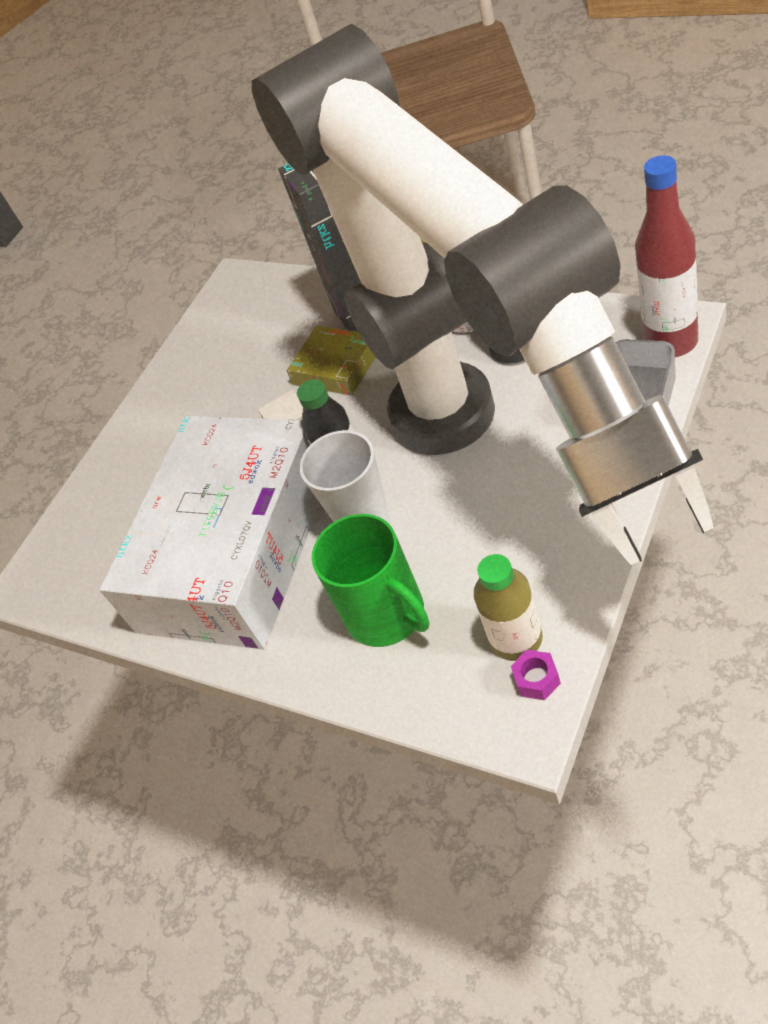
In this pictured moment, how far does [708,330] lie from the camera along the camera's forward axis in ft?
3.837

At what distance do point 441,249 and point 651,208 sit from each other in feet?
1.037

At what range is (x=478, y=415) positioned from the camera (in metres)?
1.137

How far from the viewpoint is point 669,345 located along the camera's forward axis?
3.660 ft

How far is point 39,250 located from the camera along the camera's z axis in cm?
311.5

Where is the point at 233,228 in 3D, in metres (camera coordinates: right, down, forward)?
(-0.421, -0.793, 2.923)

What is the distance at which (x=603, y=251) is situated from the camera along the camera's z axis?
75.9cm

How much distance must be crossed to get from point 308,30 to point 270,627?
66.87 inches

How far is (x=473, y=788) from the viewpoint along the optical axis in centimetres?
174.9

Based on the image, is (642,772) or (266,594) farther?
(642,772)

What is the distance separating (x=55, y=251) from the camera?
3089 mm

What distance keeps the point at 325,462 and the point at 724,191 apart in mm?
1796

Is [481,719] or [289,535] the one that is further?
[289,535]

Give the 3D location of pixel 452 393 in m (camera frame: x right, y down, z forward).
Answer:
(0.074, -0.128, 1.126)

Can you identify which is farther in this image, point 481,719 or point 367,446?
point 367,446

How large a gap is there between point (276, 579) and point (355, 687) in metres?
0.147

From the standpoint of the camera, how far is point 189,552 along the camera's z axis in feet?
3.454

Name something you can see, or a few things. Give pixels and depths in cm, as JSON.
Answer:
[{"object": "box", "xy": [216, 533], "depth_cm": 105.9}, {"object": "mug", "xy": [376, 597], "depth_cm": 96.4}]
